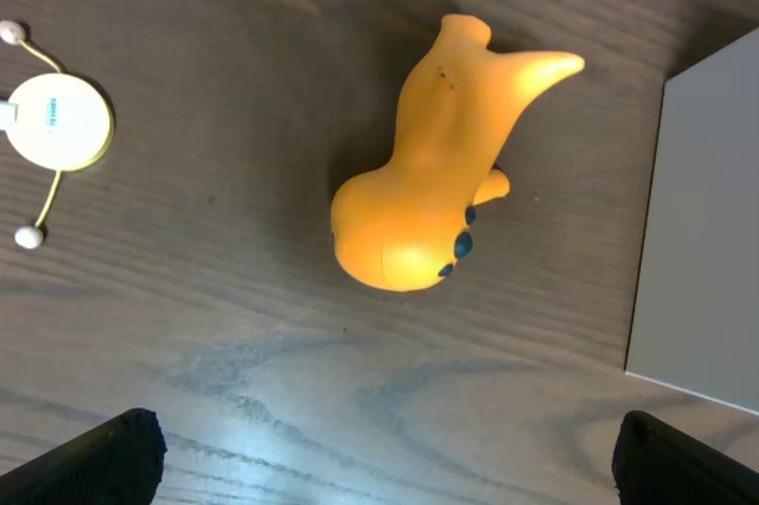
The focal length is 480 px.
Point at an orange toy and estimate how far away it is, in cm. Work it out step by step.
Position in the image: (402, 207)
Edge pixels: (366, 284), (506, 55)
Span in the image = √((506 − 366)² + (284 − 55)²) = 268 px
True span ≈ 12.8 cm
Depth = focal length × true span ÷ span in the image = 480 × 12.8 ÷ 268 = 22.9 cm
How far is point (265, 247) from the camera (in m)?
0.269
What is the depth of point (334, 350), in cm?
27.2
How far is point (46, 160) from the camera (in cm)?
24.9
